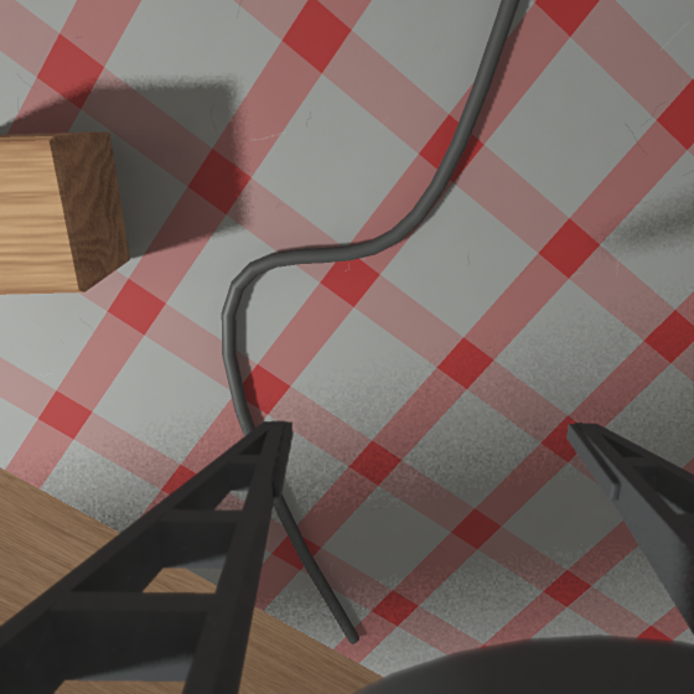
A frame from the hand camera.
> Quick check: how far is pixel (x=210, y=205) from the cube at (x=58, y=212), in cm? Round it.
Close to 6 cm.
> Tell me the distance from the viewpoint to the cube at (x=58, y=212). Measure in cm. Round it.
Estimated at 17 cm.
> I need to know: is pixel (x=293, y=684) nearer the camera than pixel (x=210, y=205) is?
no
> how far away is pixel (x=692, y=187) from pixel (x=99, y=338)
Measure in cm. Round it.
roughly 23 cm
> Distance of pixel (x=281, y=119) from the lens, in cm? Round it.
Roughly 21 cm from the viewpoint.
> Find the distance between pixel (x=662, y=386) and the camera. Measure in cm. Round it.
It's about 25 cm away.
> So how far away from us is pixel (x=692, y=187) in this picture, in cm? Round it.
Pixel (x=692, y=187) sits about 22 cm away.
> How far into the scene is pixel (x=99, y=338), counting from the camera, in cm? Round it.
Pixel (x=99, y=338) sits about 23 cm away.
